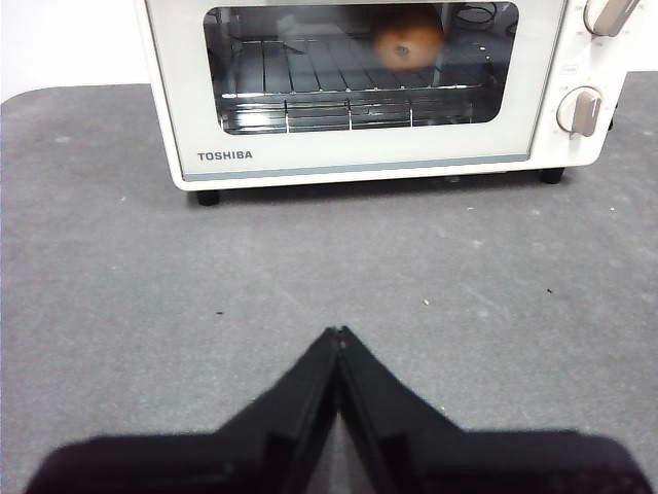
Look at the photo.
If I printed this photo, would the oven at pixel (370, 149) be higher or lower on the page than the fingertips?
higher
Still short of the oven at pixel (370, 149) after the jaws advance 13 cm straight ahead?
yes
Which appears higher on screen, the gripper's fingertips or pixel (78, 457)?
the gripper's fingertips
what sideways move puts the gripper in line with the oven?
right: 2.7 cm
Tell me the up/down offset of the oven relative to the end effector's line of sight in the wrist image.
up: 1.2 cm
